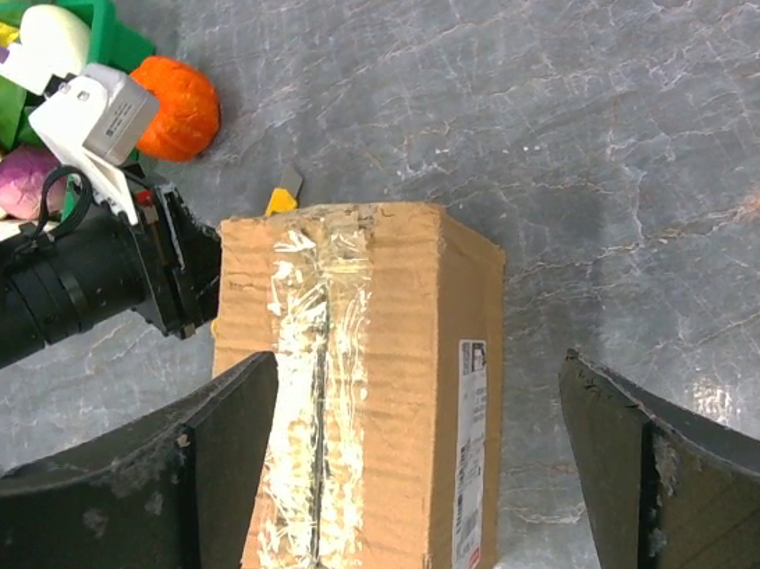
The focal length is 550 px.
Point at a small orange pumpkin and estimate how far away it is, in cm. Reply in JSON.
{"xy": [184, 127], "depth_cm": 41.1}
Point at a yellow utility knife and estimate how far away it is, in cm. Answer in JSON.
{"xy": [293, 185], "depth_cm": 41.8}
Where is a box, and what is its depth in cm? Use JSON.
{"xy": [373, 301], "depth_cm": 23.6}
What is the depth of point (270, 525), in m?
0.25
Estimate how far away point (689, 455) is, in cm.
7.9
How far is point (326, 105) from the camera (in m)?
0.41
